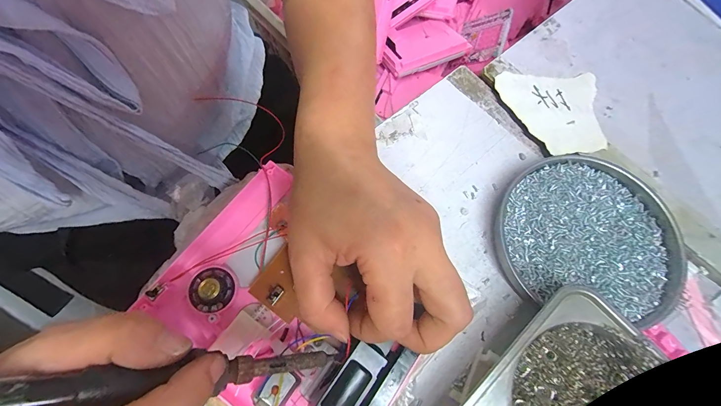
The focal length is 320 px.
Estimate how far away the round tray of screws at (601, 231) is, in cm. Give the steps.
Edge pixels: (494, 244), (683, 244)
Real size ≈ 15.2 cm
Size in the image = 683 - 494 = 189 px
Depth = focal length * real size / size in the image = 320 * 15.2 / 189 = 25.7 cm
